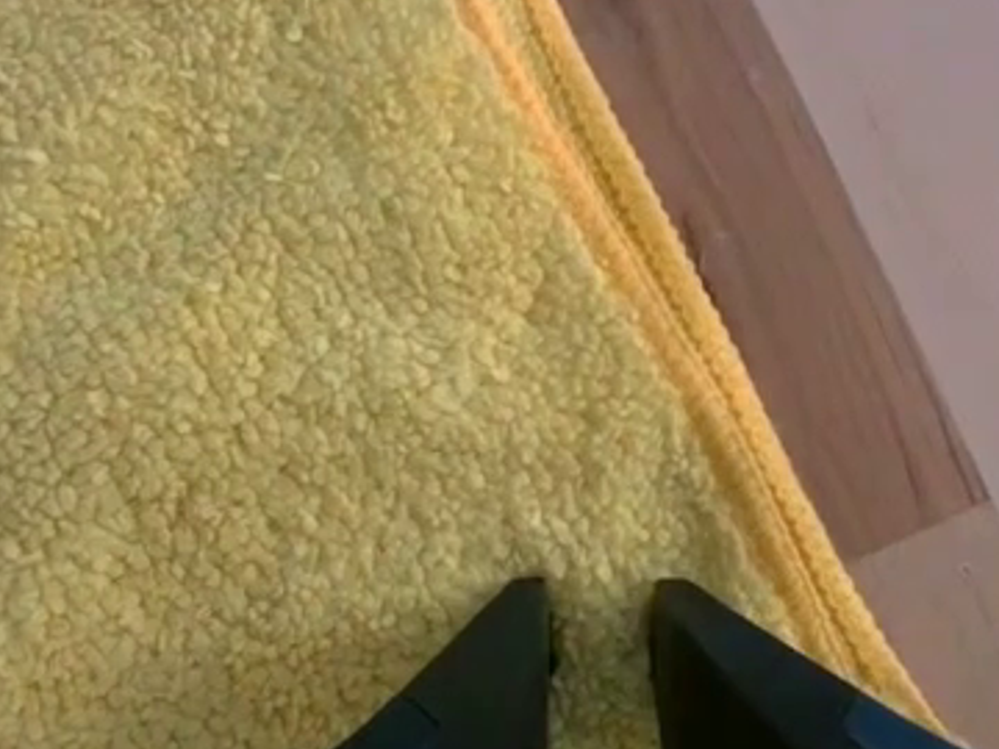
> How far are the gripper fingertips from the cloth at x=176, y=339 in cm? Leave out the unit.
6.0
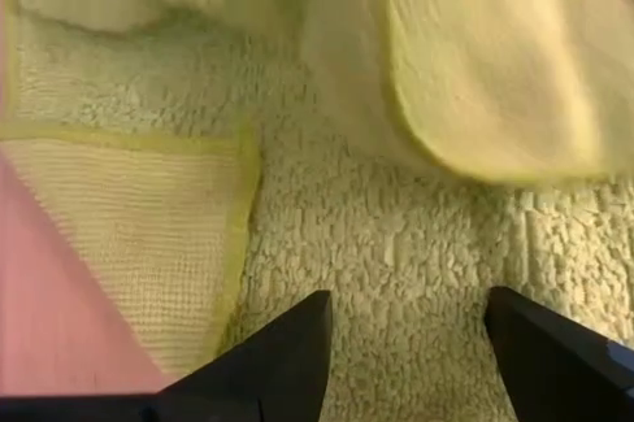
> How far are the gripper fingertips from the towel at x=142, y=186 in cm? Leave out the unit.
8.3
